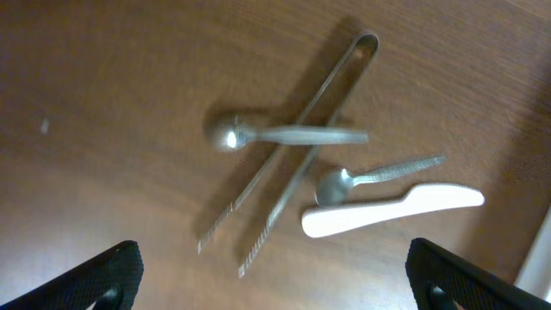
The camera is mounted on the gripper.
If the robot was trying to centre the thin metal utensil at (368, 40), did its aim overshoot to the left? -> Yes
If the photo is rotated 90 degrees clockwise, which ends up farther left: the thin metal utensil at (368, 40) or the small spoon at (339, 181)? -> The small spoon
